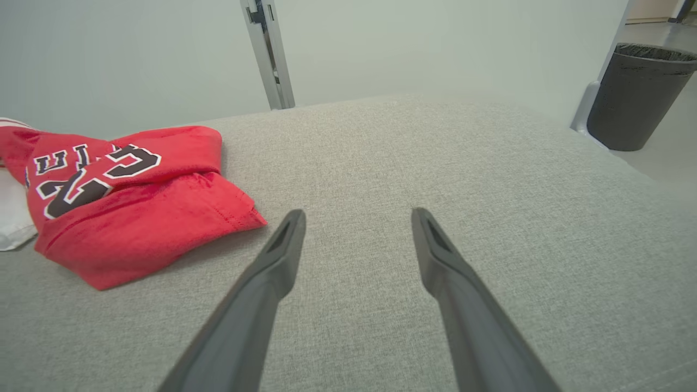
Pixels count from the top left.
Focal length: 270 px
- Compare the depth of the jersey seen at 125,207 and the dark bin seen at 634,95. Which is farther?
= dark bin
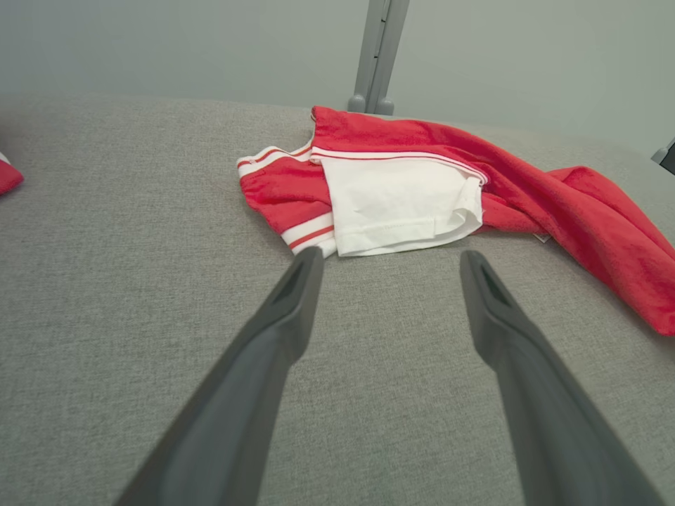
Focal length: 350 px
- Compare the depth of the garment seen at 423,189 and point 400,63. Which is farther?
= point 400,63
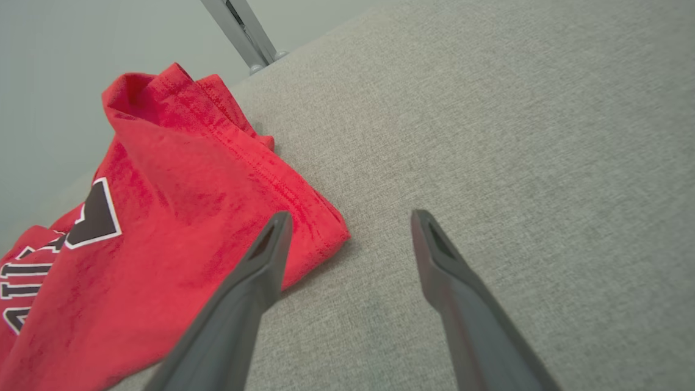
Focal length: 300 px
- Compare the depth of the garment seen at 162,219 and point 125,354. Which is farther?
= garment seen at 162,219
